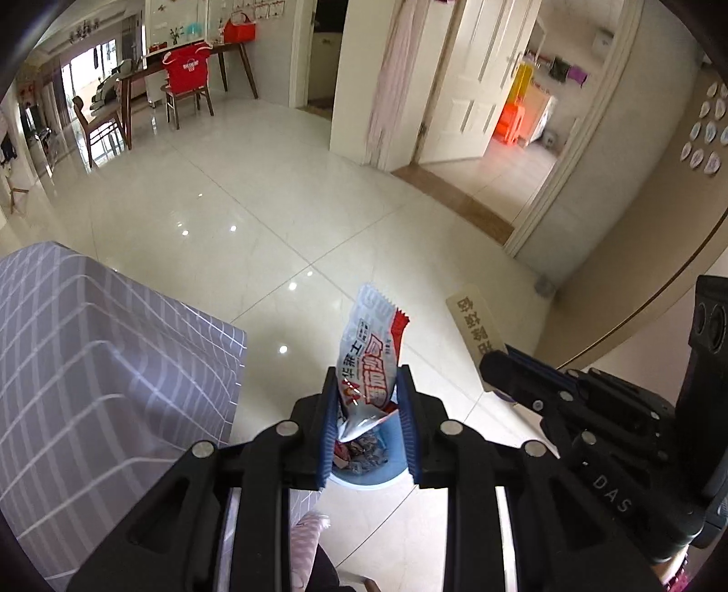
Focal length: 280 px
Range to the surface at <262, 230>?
1154 mm
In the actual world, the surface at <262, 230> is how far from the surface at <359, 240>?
440 mm
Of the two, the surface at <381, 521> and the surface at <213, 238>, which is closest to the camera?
The surface at <381, 521>
